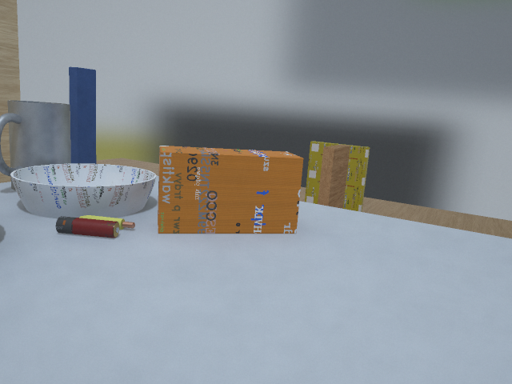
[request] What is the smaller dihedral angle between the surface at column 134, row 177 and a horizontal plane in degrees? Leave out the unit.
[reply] 73
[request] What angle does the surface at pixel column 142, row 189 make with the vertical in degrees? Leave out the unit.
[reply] 15
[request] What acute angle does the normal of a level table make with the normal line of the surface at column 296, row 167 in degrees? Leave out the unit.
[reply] 90
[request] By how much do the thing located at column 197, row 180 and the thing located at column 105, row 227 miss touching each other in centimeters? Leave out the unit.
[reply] 3
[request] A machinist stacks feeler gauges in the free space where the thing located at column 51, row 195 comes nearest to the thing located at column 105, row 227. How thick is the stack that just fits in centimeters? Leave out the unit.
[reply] 3
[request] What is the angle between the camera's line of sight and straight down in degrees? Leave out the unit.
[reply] 79
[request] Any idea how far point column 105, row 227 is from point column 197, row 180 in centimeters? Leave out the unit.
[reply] 9
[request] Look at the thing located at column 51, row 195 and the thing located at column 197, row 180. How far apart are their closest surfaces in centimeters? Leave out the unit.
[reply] 2
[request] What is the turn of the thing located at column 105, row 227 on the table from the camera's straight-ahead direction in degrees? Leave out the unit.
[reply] 86
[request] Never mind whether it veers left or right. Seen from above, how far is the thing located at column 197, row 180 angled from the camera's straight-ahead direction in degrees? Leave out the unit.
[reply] 76
